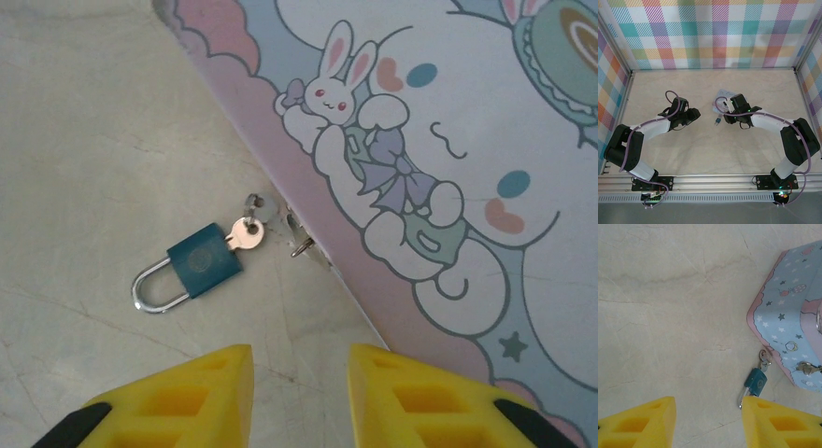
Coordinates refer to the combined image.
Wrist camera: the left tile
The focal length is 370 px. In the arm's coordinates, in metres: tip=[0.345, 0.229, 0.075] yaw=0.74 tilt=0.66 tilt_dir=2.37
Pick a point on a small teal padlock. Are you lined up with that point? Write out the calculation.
Small teal padlock: pixel (198, 265)
Spot straight below the gripper: (307, 338)
Gap right in the image ≈ -0.045 m
Gap up in the image ≈ 0.030 m
Image right, in the arm's axes = (cos(yaw), sin(yaw)) = (cos(0.74), sin(0.74)) = (0.738, 0.674)
Image up, in the arm's axes = (-sin(yaw), cos(yaw)) = (-0.674, 0.738)
Move = gap right × image right + gap up × image up = -0.045 × (0.738, 0.674) + 0.030 × (-0.674, 0.738) = (-0.053, -0.008) m
Goal = tip + move = (0.345, 0.229) + (-0.053, -0.008) = (0.292, 0.221) m
Distance to move = √((-0.053)² + (-0.008)²) = 0.054 m
Lined up (within 0.02 m)? 0.054 ≥ 0.02, so no
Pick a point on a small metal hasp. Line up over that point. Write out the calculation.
Small metal hasp: pixel (300, 247)
Spot straight below the gripper: (307, 338)
Gap right in the image ≈ -0.003 m
Gap up in the image ≈ 0.038 m
Image right, in the arm's axes = (cos(yaw), sin(yaw)) = (cos(0.74), sin(0.74)) = (0.738, 0.674)
Image up, in the arm's axes = (-sin(yaw), cos(yaw)) = (-0.674, 0.738)
Move = gap right × image right + gap up × image up = -0.003 × (0.738, 0.674) + 0.038 × (-0.674, 0.738) = (-0.028, 0.026) m
Goal = tip + move = (0.345, 0.229) + (-0.028, 0.026) = (0.317, 0.255) m
Distance to move = √((-0.028)² + 0.026²) = 0.038 m
Already lined up (within 0.02 m)? 0.038 ≥ 0.02, so no
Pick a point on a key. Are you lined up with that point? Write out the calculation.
Key: pixel (246, 233)
Spot straight below the gripper: (307, 338)
Gap right in the image ≈ -0.026 m
Gap up in the image ≈ 0.044 m
Image right, in the arm's axes = (cos(yaw), sin(yaw)) = (cos(0.74), sin(0.74)) = (0.738, 0.674)
Image up, in the arm's axes = (-sin(yaw), cos(yaw)) = (-0.674, 0.738)
Move = gap right × image right + gap up × image up = -0.026 × (0.738, 0.674) + 0.044 × (-0.674, 0.738) = (-0.049, 0.015) m
Goal = tip + move = (0.345, 0.229) + (-0.049, 0.015) = (0.296, 0.244) m
Distance to move = √((-0.049)² + 0.015²) = 0.051 m
Lined up (within 0.02 m)? 0.051 ≥ 0.02, so no
